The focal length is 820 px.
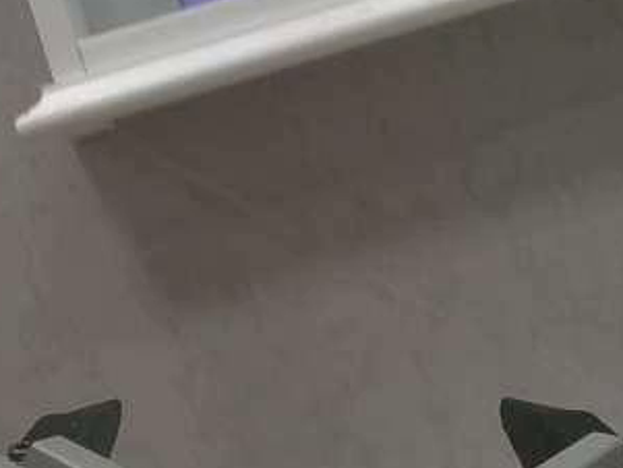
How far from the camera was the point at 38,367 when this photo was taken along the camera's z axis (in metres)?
0.52

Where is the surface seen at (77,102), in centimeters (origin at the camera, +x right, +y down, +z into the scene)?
(-11.3, -6.4, 38.8)

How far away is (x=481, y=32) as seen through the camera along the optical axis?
52.7 cm

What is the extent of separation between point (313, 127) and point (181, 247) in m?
0.12

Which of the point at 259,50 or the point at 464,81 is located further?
the point at 464,81

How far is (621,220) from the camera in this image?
55.3 centimetres

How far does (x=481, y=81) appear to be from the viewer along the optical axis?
20.90 inches

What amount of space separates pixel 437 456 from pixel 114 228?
0.27 meters

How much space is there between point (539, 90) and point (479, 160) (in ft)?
0.20

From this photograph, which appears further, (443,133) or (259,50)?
(443,133)

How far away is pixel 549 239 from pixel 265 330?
19.8 cm

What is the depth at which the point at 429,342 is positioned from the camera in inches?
21.62

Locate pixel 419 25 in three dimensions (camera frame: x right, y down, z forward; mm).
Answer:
(56, -109, 426)

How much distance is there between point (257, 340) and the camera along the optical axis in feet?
1.76

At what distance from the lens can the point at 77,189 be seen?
51.2cm

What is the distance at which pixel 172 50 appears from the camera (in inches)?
15.97

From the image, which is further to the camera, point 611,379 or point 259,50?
point 611,379

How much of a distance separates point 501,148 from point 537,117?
31 mm

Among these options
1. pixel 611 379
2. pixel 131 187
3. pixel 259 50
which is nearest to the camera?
pixel 259 50

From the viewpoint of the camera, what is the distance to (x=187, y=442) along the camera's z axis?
1.773ft

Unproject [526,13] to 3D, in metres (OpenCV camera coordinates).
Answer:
(0.138, -0.142, 0.528)

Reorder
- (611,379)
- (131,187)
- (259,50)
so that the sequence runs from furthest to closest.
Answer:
(611,379) → (131,187) → (259,50)

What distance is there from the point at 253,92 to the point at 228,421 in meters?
0.22
